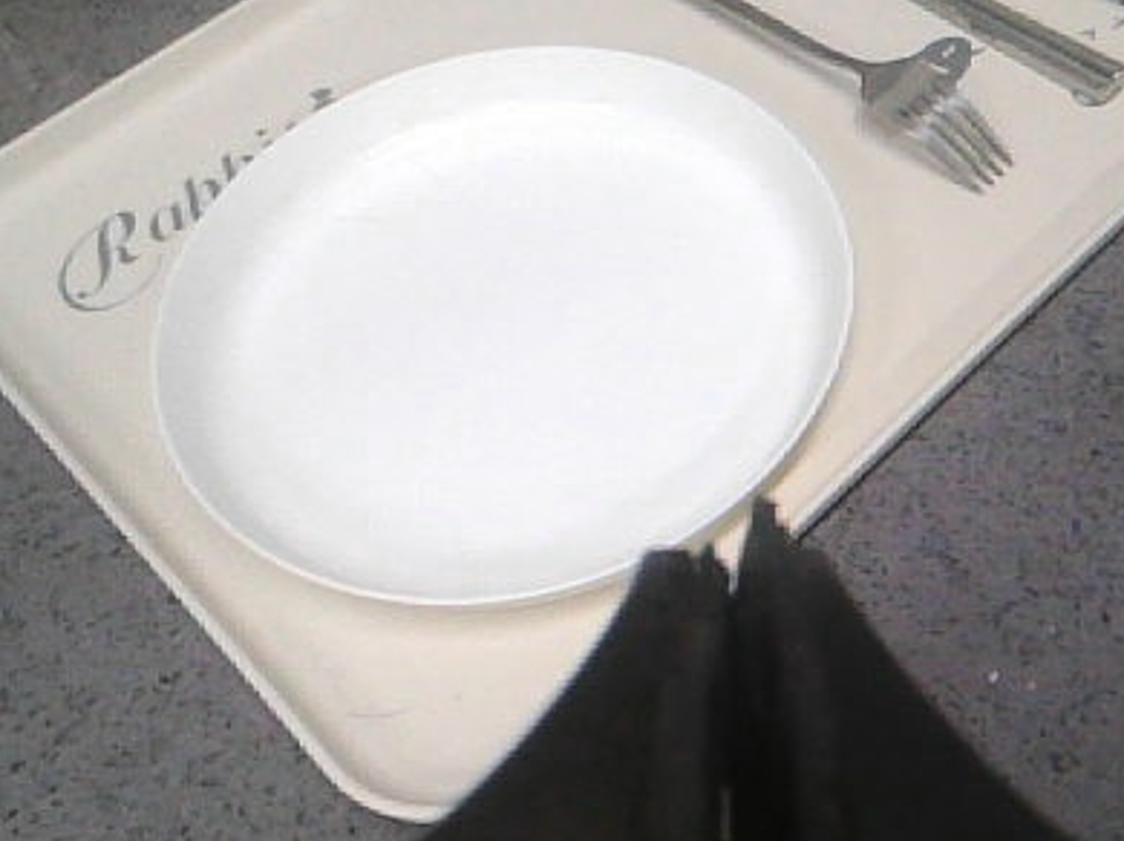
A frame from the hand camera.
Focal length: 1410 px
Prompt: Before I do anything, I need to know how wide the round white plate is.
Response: 18.1 cm

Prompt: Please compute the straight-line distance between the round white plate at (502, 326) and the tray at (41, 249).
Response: 14.6 cm

